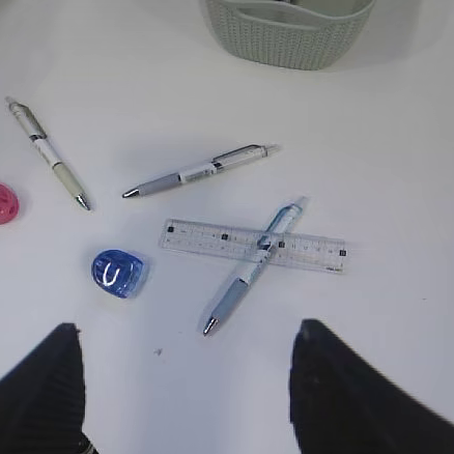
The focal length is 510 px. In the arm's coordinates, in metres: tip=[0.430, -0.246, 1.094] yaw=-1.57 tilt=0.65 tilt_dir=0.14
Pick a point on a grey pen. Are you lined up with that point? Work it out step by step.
Grey pen: at (247, 154)
Going straight down, the gripper lands at: (215, 338)
Gap right in the image ≈ 0.031 m
Gap up in the image ≈ 0.163 m
Image right, in the arm's axes = (cos(yaw), sin(yaw)) = (cos(-1.57), sin(-1.57)) = (0.001, -1.000)
Image up, in the arm's axes = (-sin(yaw), cos(yaw)) = (1.000, 0.001)
Move = gap right × image right + gap up × image up = 0.031 × (0.001, -1.000) + 0.163 × (1.000, 0.001) = (0.163, -0.031) m
New position = tip + move = (0.430, -0.246) + (0.163, -0.031) = (0.593, -0.277) m
Distance to move = √(0.163² + (-0.031)²) = 0.166 m
Lined up (within 0.02 m)? 0.166 ≥ 0.02, so no
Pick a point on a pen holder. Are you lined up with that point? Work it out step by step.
Pen holder: at (291, 33)
Going straight down, the gripper lands at: (215, 338)
Gap right in the image ≈ 0.069 m
Gap up in the image ≈ 0.251 m
Image right, in the arm's axes = (cos(yaw), sin(yaw)) = (cos(-1.57), sin(-1.57)) = (0.001, -1.000)
Image up, in the arm's axes = (-sin(yaw), cos(yaw)) = (1.000, 0.001)
Move = gap right × image right + gap up × image up = 0.069 × (0.001, -1.000) + 0.251 × (1.000, 0.001) = (0.251, -0.069) m
New position = tip + move = (0.430, -0.246) + (0.251, -0.069) = (0.681, -0.315) m
Distance to move = √(0.251² + (-0.069)²) = 0.260 m
Lined up (within 0.02 m)? 0.260 ≥ 0.02, so no
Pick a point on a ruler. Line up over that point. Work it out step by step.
Ruler: at (295, 251)
Going straight down, the gripper lands at: (215, 338)
Gap right in the image ≈ 0.069 m
Gap up in the image ≈ 0.071 m
Image right, in the arm's axes = (cos(yaw), sin(yaw)) = (cos(-1.57), sin(-1.57)) = (0.001, -1.000)
Image up, in the arm's axes = (-sin(yaw), cos(yaw)) = (1.000, 0.001)
Move = gap right × image right + gap up × image up = 0.069 × (0.001, -1.000) + 0.071 × (1.000, 0.001) = (0.071, -0.069) m
New position = tip + move = (0.430, -0.246) + (0.071, -0.069) = (0.501, -0.315) m
Distance to move = √(0.071² + (-0.069)²) = 0.099 m
Already lined up (within 0.02 m)? 0.099 ≥ 0.02, so no
